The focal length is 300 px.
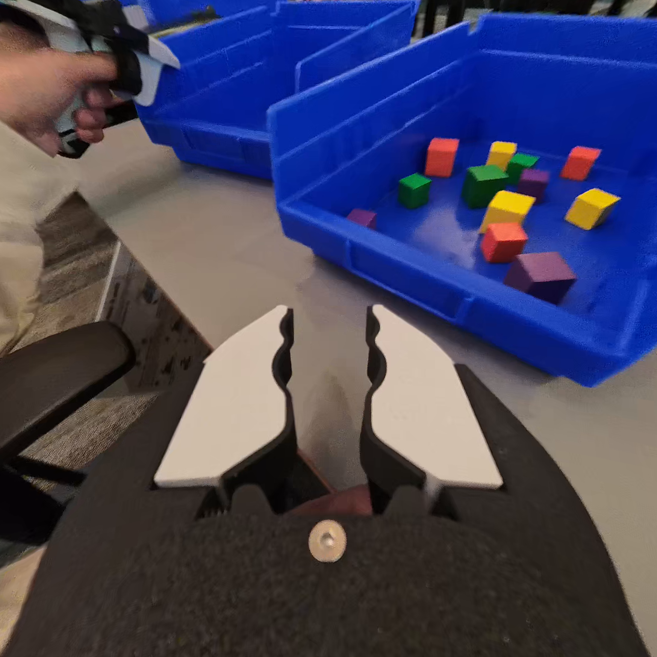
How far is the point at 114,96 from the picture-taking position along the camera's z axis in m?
0.317

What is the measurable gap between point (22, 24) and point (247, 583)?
421 millimetres

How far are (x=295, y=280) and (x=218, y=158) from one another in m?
0.195

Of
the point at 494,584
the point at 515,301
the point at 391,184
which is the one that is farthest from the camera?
the point at 391,184

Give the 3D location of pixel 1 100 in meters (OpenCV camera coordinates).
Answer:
(-0.255, -0.178, 0.242)

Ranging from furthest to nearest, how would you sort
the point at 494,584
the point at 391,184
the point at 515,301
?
the point at 391,184 → the point at 515,301 → the point at 494,584

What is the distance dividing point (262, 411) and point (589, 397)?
18.0 centimetres

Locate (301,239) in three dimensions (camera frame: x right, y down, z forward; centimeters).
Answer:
(-1.9, -6.3, 21.5)

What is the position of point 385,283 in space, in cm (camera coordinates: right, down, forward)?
(3.5, -2.7, 18.4)

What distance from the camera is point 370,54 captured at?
0.315 meters

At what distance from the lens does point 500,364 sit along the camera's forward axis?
0.178 meters

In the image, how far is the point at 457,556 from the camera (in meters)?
0.047

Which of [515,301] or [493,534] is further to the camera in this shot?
[515,301]

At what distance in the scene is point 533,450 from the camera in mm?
67

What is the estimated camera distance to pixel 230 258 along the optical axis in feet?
0.847

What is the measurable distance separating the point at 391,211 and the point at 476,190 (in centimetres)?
7.1

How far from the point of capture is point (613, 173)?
0.288 m

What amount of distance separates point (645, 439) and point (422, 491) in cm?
16.1

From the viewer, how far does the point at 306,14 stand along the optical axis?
0.407 meters

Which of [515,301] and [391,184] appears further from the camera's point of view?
[391,184]

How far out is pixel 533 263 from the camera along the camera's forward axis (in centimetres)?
18.6

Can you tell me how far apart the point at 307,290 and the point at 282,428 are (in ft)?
0.539

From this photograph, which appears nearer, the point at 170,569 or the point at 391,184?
the point at 170,569
